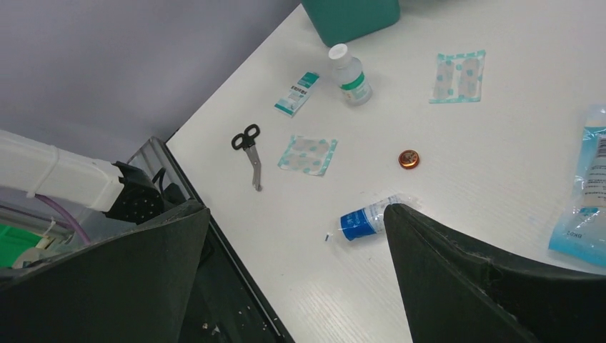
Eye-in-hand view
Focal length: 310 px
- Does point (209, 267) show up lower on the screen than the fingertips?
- yes
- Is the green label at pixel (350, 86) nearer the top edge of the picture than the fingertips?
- yes
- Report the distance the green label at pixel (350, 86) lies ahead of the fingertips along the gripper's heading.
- 12.1 inches
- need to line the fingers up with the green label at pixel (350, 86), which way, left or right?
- right
